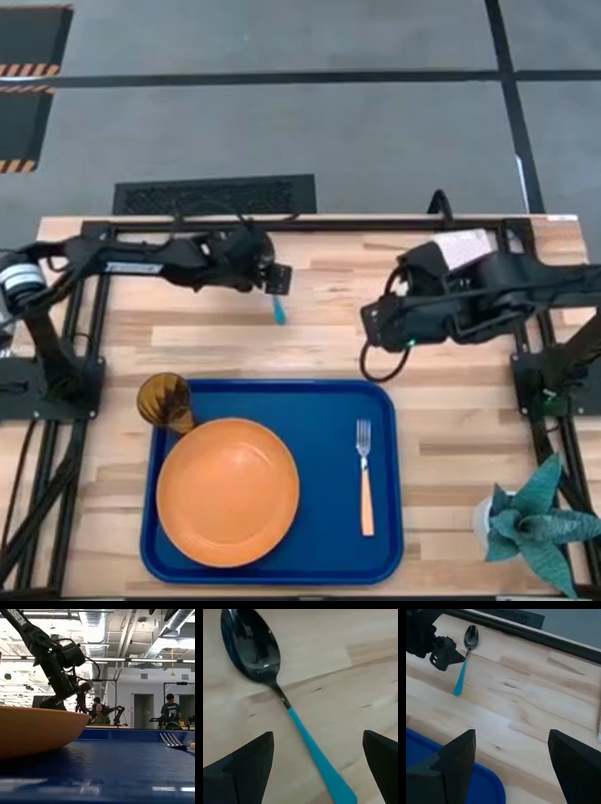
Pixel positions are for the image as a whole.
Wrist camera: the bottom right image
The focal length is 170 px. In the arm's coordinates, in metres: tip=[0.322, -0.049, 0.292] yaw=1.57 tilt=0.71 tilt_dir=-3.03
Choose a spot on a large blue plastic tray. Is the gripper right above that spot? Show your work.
Large blue plastic tray: at (424, 751)
Going straight down, the gripper lands at: (513, 760)
Error right in the picture ≈ -0.211 m
Error up in the picture ≈ 0.021 m
Picture right, in the arm's axes = (cos(yaw), sin(yaw)) = (cos(1.57), sin(1.57)) = (0.001, 1.000)
Picture up, in the arm's axes = (-sin(yaw), cos(yaw)) = (-1.000, 0.001)
Move = error right × picture right + error up × picture up = -0.211 × (0.001, 1.000) + 0.021 × (-1.000, 0.001) = (-0.021, -0.211) m
Target = tip + move = (0.322, -0.049) + (-0.021, -0.211) = (0.301, -0.260) m
Length of the move = √((-0.021)² + (-0.211)²) = 0.212 m
Lined up (within 0.02 m)? 0.212 ≥ 0.02, so no
